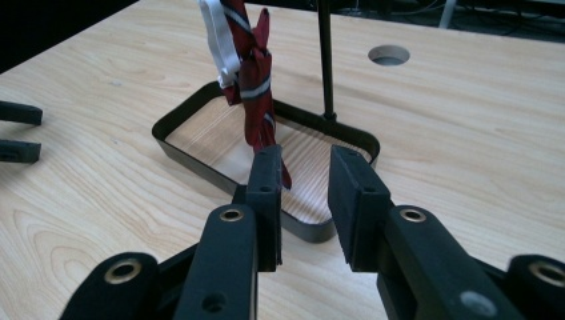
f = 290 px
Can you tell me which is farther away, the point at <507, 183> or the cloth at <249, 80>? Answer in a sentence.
In terms of distance to the camera, between the point at <507, 183> and the cloth at <249, 80> the larger belongs to the point at <507, 183>.
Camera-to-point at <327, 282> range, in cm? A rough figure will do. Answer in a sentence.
From the lens, the point at <327, 282> is about 20 centimeters away.
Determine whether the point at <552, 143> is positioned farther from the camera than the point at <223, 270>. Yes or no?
yes
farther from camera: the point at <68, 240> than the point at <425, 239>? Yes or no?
yes
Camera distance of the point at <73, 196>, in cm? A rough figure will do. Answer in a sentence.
The camera sees the point at <73, 196> at a depth of 28 centimeters.
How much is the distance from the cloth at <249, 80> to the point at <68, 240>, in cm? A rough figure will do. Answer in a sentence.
Measured in 3D, the distance from the cloth at <249, 80> to the point at <68, 240> is 21 centimeters.
